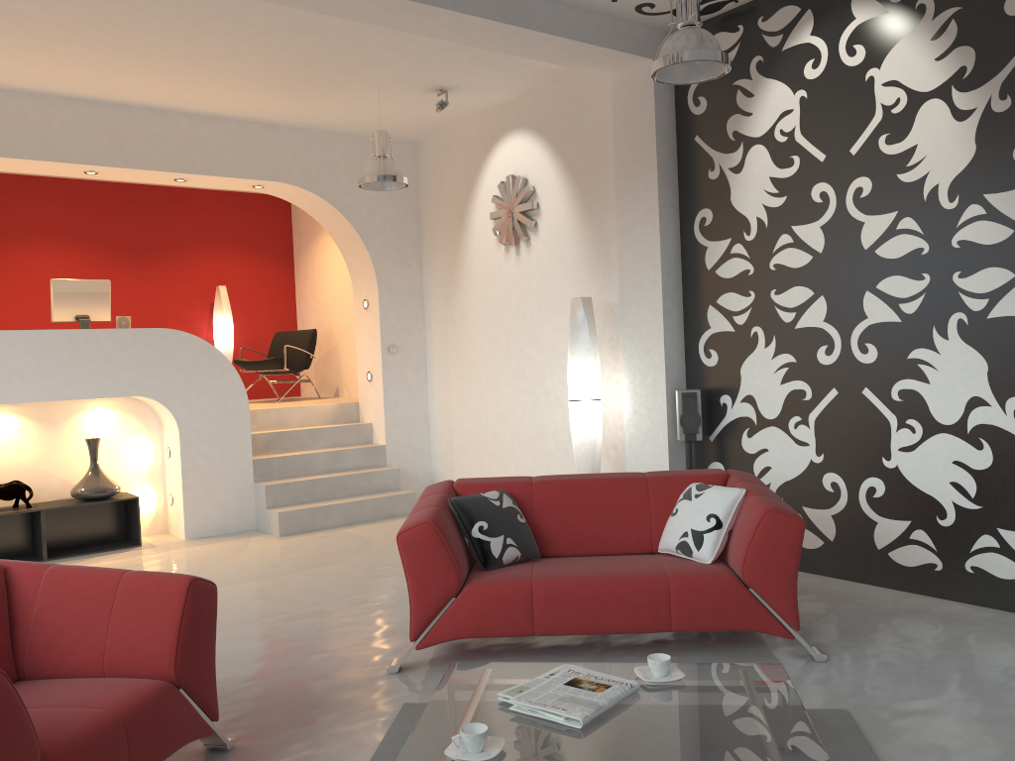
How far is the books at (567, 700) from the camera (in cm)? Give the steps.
Edges: (497, 697), (638, 684)
Real size ≈ 44.8 cm
Size in pixels = sqrt((638 - 497)^2 + (697 - 684)^2) = 142 px
Focal length ≈ 880 px
Depth = focal length * real size / size in pixels = 880 * 44.8 / 142 = 277.6 cm
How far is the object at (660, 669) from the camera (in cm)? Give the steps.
Edges: (635, 673), (684, 673)
Real size ≈ 16.3 cm
Size in pixels = 684 - 635 = 49 px
Depth = focal length * real size / size in pixels = 880 * 16.3 / 49 = 292.7 cm
